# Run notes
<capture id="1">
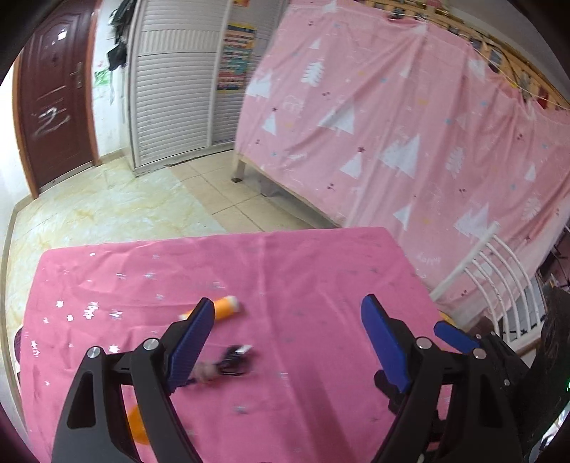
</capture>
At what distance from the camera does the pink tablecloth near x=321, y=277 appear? 267 millimeters
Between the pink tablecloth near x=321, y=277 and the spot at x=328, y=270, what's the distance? 19 millimeters
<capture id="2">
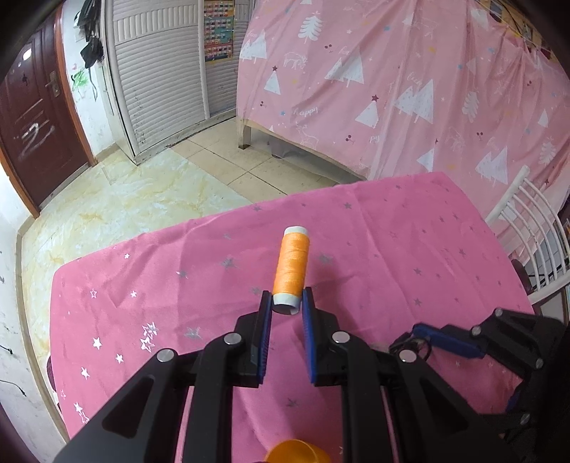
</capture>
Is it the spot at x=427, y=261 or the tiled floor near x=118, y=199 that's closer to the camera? the spot at x=427, y=261
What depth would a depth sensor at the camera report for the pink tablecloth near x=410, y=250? 196 millimeters
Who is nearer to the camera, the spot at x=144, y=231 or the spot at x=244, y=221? the spot at x=244, y=221
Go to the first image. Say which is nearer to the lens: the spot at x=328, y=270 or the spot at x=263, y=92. the spot at x=328, y=270
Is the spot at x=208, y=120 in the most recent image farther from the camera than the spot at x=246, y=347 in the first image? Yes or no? yes
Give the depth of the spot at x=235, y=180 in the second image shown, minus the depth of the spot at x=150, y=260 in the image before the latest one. 1126 millimeters
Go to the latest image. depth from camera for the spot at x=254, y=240 185 millimeters
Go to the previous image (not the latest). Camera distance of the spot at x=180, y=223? 1271 millimeters
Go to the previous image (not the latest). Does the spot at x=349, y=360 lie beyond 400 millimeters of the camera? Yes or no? no
